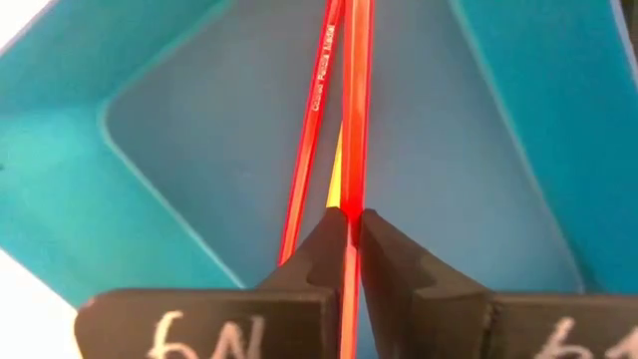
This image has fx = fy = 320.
- What's the depth of the red pencil near 356,89 in this frame in mm? Reply in plain English.
- Its depth is about 90 millimeters.
- How far is the spot at 143,185 from where the picture was taken in mm? Reply in plain English.
- Around 169 millimeters.
- Is the spot at 34,219 or is the spot at 85,122 the farther one from the camera? Reply in plain English.
- The spot at 85,122 is farther.
- I need to know which of the spot at 79,293 and the spot at 311,278 is farther from the camera. Reply in plain English.
- That's the spot at 79,293.
- Depth estimate for the spot at 208,223, please. I need it in mm. Reply in plain English.
- That's 178 millimeters.
- Estimate how far the red pencil near 356,89 lies from the spot at 311,278 in the physical scene. I need it in mm. Reply in plain English.
- Straight line: 54 millimeters.
